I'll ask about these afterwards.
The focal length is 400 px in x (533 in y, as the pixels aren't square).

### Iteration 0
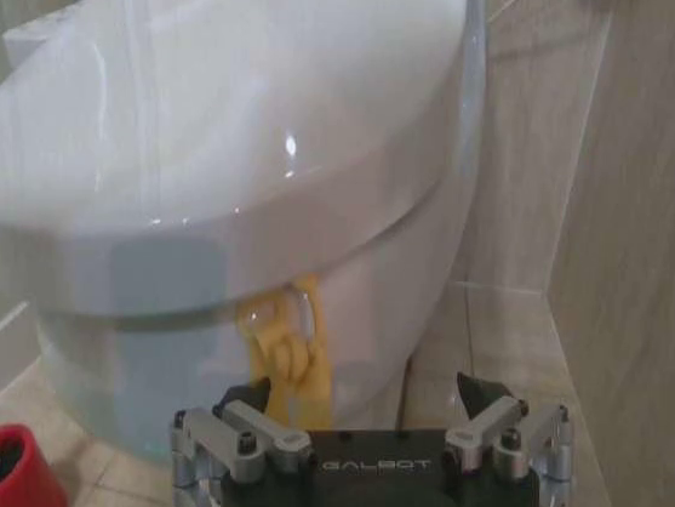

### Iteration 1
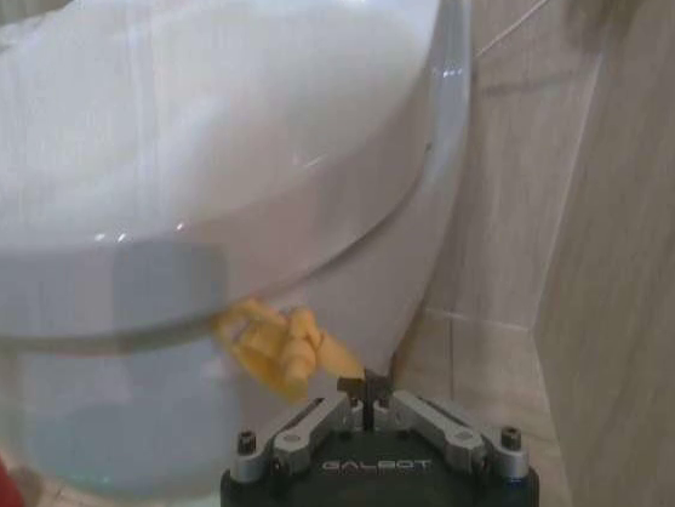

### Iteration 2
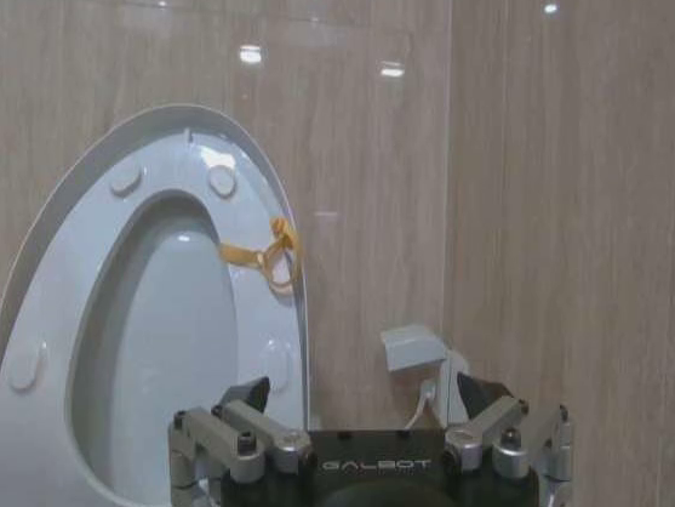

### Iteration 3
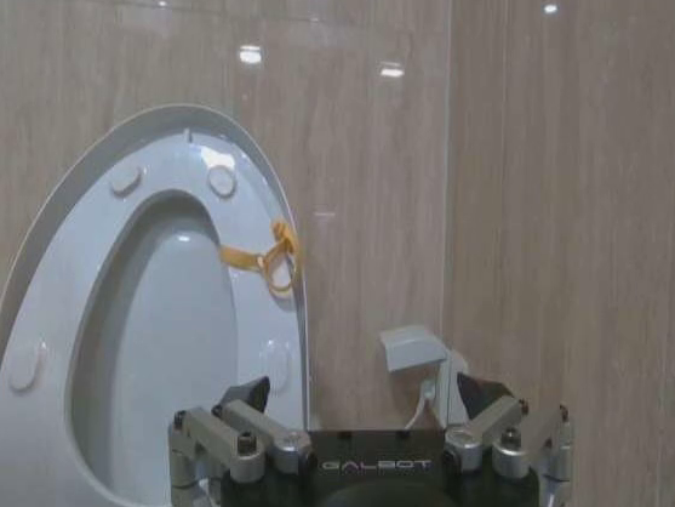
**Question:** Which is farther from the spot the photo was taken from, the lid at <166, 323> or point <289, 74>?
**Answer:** Point <289, 74>

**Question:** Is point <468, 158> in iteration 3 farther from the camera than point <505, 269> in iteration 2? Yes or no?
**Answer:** Yes

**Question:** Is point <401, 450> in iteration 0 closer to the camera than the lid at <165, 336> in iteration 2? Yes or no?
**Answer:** Yes

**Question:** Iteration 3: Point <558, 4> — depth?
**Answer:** About 46.9 centimetres

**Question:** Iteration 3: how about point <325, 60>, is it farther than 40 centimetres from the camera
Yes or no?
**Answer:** Yes

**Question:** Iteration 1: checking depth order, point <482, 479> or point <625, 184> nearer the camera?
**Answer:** Point <482, 479>

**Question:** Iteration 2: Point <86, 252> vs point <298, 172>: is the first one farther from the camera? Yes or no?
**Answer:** No

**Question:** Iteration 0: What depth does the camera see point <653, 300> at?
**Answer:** About 44.1 centimetres

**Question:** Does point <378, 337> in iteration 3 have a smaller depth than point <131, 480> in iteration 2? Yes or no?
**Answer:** No

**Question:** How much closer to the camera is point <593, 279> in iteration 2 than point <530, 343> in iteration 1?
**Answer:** 33.4 centimetres

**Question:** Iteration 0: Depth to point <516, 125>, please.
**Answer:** About 71.9 centimetres

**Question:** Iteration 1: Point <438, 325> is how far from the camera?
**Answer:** About 80.3 centimetres

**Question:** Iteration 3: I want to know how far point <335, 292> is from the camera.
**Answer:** About 83.8 centimetres

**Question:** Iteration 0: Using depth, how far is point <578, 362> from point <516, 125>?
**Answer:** About 33.5 centimetres

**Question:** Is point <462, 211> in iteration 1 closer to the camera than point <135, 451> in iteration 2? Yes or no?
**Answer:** No

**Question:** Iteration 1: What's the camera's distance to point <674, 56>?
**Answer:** About 43.2 centimetres

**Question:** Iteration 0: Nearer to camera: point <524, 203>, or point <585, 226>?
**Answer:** Point <585, 226>

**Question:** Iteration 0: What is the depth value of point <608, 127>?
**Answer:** About 59.6 centimetres

